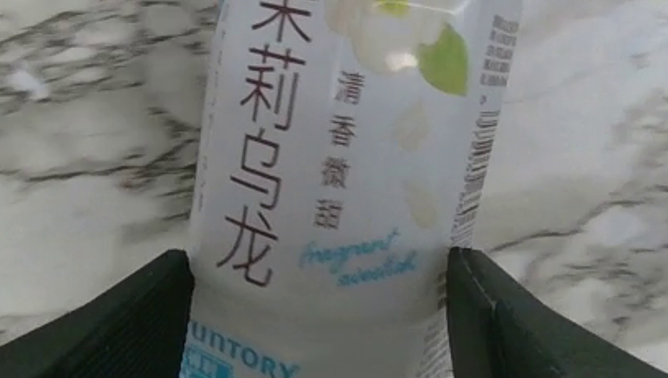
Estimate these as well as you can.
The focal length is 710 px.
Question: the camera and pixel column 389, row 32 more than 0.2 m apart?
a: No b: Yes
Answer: a

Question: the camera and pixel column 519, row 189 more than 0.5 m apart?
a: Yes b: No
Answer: b

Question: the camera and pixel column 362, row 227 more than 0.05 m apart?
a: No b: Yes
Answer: b

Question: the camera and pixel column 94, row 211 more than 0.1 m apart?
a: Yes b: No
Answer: a

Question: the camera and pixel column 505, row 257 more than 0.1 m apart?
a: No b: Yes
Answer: b

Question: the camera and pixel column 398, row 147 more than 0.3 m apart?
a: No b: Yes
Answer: a

